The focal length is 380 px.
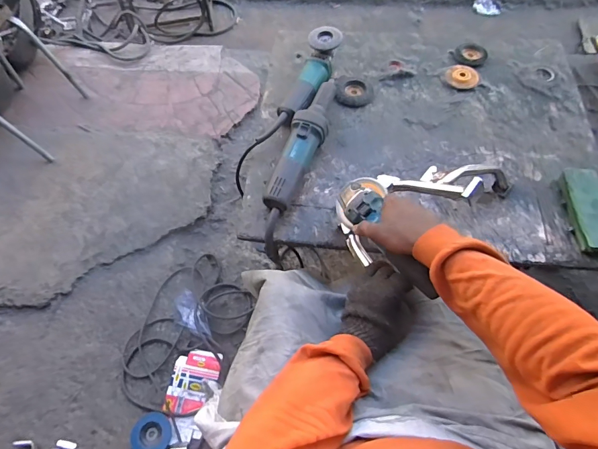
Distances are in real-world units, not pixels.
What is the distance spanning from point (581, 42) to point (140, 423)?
2.114 m

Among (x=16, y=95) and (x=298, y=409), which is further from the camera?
(x=16, y=95)

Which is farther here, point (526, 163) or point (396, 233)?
point (526, 163)

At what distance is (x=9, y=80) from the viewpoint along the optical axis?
1.434m

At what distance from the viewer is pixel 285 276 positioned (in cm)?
67.4

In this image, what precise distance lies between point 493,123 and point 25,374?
140.7cm

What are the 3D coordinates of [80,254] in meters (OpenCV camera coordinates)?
(-0.685, 0.095, 1.174)

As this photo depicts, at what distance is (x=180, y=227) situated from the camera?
1.215 m

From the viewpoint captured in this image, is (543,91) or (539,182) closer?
(539,182)

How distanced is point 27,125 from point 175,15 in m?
0.832

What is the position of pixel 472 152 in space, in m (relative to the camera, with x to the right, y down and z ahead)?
(0.387, -0.161, 0.864)

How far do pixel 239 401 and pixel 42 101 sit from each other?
1579 millimetres

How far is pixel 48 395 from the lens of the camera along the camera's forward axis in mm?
1031

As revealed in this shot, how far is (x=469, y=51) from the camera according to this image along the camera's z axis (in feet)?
3.234

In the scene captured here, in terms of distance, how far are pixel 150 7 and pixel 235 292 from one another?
143.9cm

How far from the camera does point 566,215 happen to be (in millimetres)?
773

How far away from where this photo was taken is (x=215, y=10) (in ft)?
6.279

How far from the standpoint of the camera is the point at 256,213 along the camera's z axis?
791 millimetres

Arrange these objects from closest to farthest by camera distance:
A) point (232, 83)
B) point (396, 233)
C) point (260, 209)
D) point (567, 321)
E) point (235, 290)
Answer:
point (567, 321) < point (396, 233) < point (260, 209) < point (235, 290) < point (232, 83)

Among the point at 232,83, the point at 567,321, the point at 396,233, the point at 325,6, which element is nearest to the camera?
the point at 567,321

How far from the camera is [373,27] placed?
1.905m

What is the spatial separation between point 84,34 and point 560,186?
1.959 m

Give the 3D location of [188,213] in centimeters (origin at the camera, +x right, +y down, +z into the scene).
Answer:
(-35.6, -3.4, 122.0)
